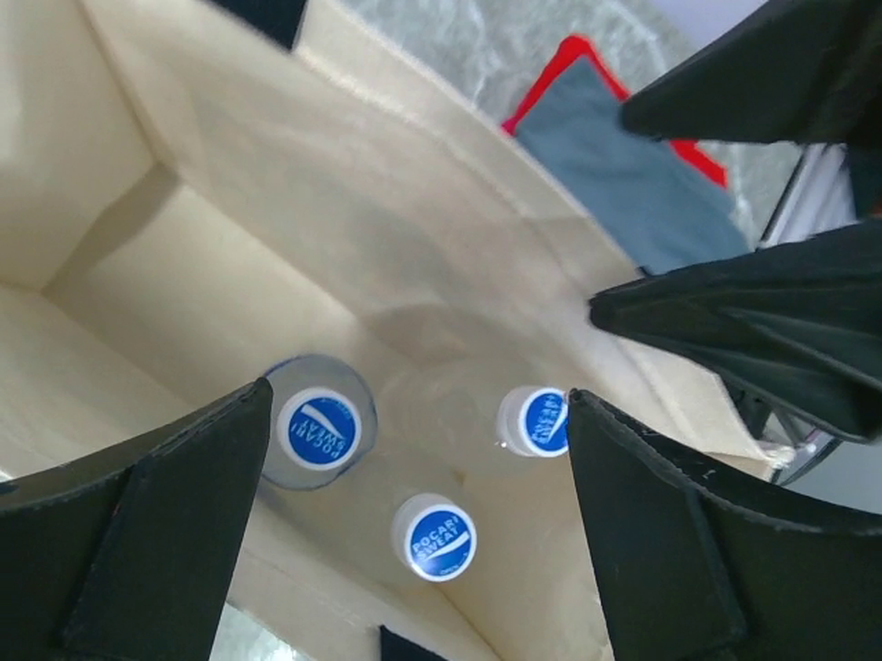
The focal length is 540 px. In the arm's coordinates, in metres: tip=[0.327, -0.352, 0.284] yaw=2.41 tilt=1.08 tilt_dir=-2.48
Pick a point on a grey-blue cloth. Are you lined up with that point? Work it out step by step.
Grey-blue cloth: at (656, 205)
Spot straight below the gripper: (362, 408)
Gap right in the picture ≈ 0.269 m
Gap up in the picture ≈ 0.181 m
Picture right, in the arm's axes = (cos(yaw), sin(yaw)) = (cos(2.41), sin(2.41)) = (-0.744, 0.668)
Picture up, in the arm's axes = (-sin(yaw), cos(yaw)) = (-0.668, -0.744)
Move = gap right × picture right + gap up × picture up = 0.269 × (-0.744, 0.668) + 0.181 × (-0.668, -0.744) = (-0.321, 0.045) m
Goal = tip + move = (0.327, -0.352) + (-0.321, 0.045) = (0.006, -0.307) m
Distance to move = √((-0.321)² + 0.045²) = 0.324 m
Lined up (within 0.02 m)? 0.324 ≥ 0.02, so no
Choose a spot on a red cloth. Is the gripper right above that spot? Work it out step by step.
Red cloth: at (576, 47)
Spot straight below the gripper: (362, 408)
Gap right in the picture ≈ 0.189 m
Gap up in the picture ≈ 0.307 m
Picture right, in the arm's axes = (cos(yaw), sin(yaw)) = (cos(2.41), sin(2.41)) = (-0.744, 0.668)
Picture up, in the arm's axes = (-sin(yaw), cos(yaw)) = (-0.668, -0.744)
Move = gap right × picture right + gap up × picture up = 0.189 × (-0.744, 0.668) + 0.307 × (-0.668, -0.744) = (-0.346, -0.102) m
Goal = tip + move = (0.327, -0.352) + (-0.346, -0.102) = (-0.019, -0.454) m
Distance to move = √((-0.346)² + (-0.102)²) = 0.361 m
Lined up (within 0.02 m)? 0.361 ≥ 0.02, so no
